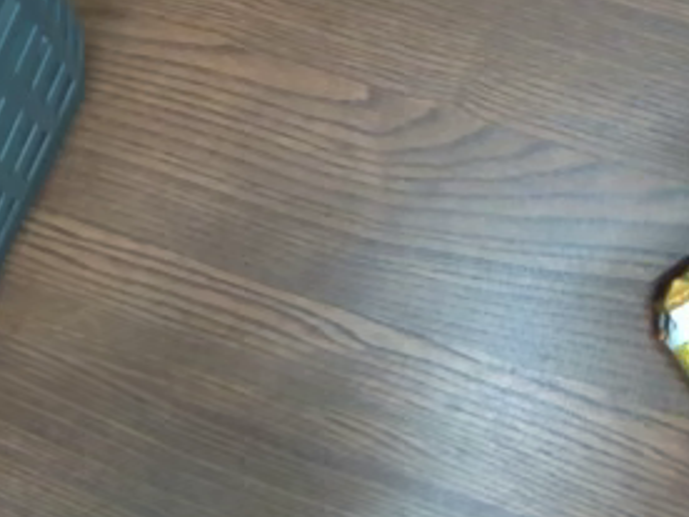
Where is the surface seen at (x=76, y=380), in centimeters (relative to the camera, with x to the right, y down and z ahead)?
(-14.4, 6.5, 43.5)

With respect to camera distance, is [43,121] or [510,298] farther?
[510,298]

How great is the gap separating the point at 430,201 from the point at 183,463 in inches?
7.55

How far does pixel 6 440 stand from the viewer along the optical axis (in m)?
0.43

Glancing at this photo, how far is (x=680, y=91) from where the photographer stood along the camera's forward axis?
17.64 inches

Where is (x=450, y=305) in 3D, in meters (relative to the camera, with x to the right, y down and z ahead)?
(0.056, 0.025, 0.436)

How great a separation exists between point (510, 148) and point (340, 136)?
0.307ft

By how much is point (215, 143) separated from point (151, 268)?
7.8cm

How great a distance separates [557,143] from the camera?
0.45 meters

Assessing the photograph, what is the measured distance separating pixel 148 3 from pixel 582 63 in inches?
9.81

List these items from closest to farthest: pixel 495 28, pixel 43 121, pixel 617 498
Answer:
1. pixel 43 121
2. pixel 617 498
3. pixel 495 28

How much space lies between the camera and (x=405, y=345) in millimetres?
433

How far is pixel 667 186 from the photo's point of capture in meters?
0.44

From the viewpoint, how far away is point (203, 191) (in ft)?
1.47

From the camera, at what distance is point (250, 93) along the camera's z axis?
0.45 metres

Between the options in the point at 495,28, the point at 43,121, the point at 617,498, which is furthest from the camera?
the point at 495,28

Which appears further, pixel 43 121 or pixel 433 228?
pixel 433 228

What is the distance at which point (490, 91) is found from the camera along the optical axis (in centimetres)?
45.0

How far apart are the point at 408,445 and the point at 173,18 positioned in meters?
0.27

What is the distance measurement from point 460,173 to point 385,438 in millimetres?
147

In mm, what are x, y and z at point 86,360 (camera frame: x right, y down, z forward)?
(-139, 55, 436)

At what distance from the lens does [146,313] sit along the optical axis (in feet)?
1.44
